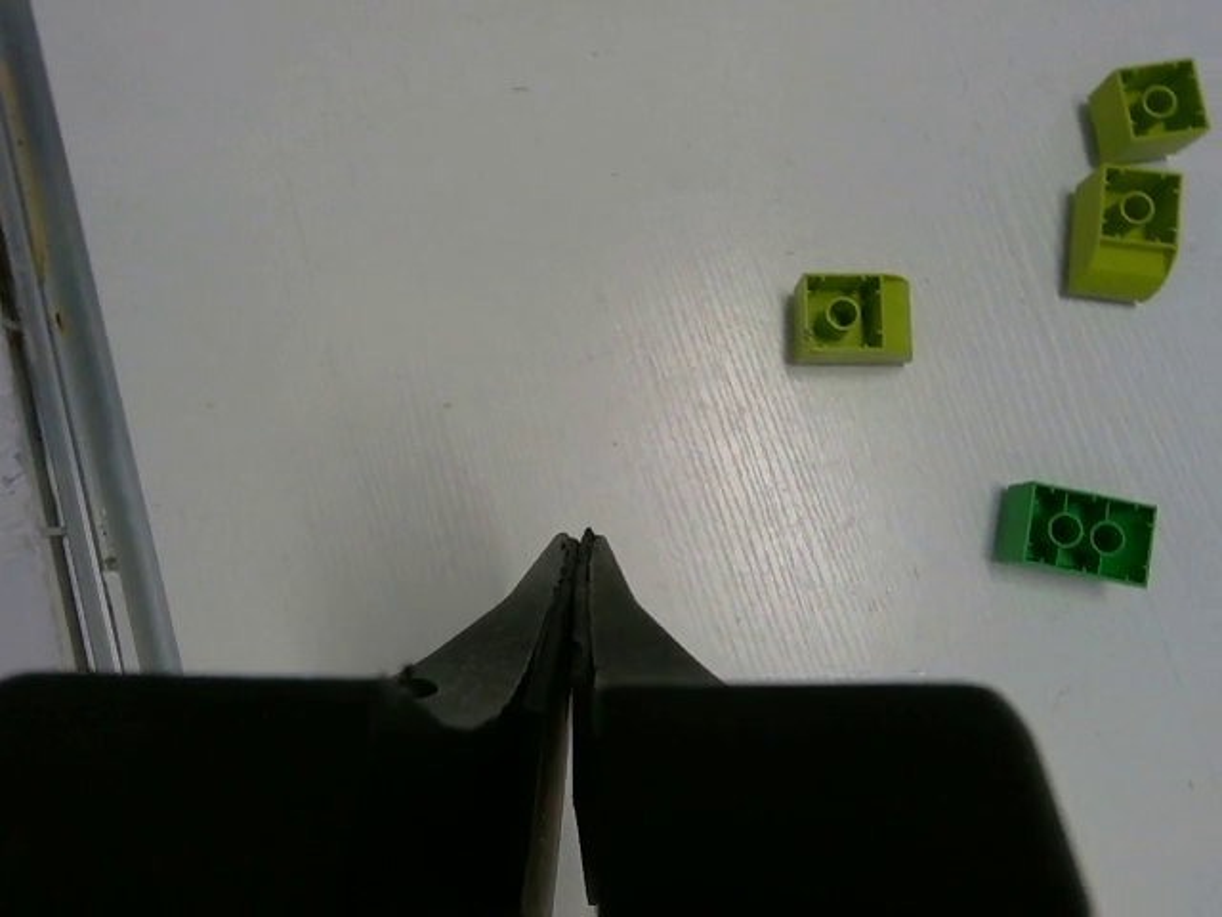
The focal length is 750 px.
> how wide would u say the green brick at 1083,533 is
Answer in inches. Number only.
1.2
